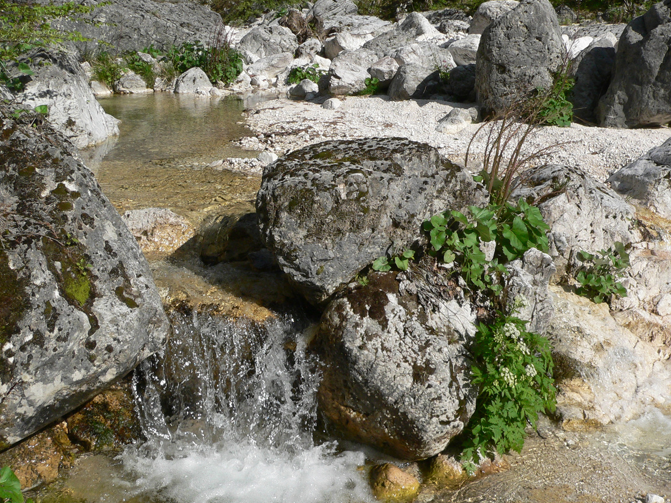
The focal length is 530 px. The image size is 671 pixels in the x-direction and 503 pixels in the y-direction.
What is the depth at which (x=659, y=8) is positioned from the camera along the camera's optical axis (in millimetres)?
8252

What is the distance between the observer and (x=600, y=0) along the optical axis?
16.7 metres

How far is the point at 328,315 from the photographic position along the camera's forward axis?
3.69 meters

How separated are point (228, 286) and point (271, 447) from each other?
1.31 m

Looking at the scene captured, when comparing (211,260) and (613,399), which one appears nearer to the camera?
(613,399)

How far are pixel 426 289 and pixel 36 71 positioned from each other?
633cm

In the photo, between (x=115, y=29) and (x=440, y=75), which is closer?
(x=440, y=75)

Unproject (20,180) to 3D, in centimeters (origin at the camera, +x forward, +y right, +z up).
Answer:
(335, -193, 44)

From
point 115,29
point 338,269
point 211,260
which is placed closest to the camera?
point 338,269

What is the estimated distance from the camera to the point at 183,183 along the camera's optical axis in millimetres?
6291

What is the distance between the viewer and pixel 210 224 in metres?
5.18

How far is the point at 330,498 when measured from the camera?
330 centimetres

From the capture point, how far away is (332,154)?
4051 mm

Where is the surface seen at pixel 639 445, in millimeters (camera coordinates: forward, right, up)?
(3563, 2081, -1327)

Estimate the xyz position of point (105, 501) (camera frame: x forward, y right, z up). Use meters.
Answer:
(3.19, -1.34, -1.46)

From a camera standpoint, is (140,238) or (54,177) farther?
(140,238)

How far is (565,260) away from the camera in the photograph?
4.63 meters

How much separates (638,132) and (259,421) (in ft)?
24.9

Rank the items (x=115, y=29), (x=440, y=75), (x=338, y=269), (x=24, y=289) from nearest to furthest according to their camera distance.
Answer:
(x=24, y=289) → (x=338, y=269) → (x=440, y=75) → (x=115, y=29)

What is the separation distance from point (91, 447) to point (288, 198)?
2.08 m

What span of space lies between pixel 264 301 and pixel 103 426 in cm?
137

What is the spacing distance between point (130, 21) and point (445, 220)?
13.8m

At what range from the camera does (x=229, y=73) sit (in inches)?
535
